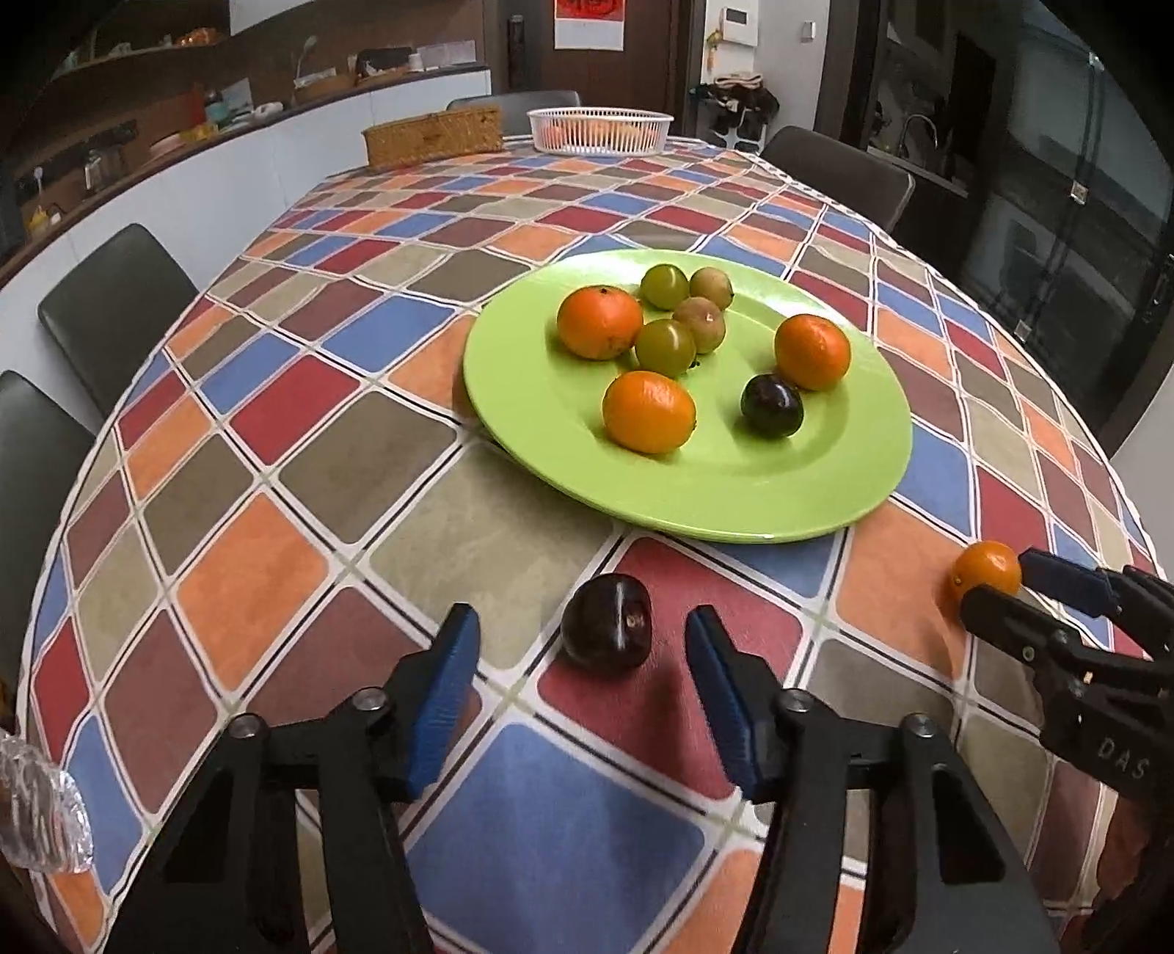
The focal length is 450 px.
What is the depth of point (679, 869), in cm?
9.2
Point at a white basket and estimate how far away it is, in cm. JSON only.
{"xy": [599, 129], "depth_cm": 54.4}
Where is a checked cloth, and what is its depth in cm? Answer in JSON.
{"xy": [294, 470], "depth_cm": 17.7}
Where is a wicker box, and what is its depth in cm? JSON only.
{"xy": [434, 136], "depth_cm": 58.0}
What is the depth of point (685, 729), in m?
0.119
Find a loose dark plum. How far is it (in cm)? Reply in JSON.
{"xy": [607, 622], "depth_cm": 11.8}
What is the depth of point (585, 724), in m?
0.120
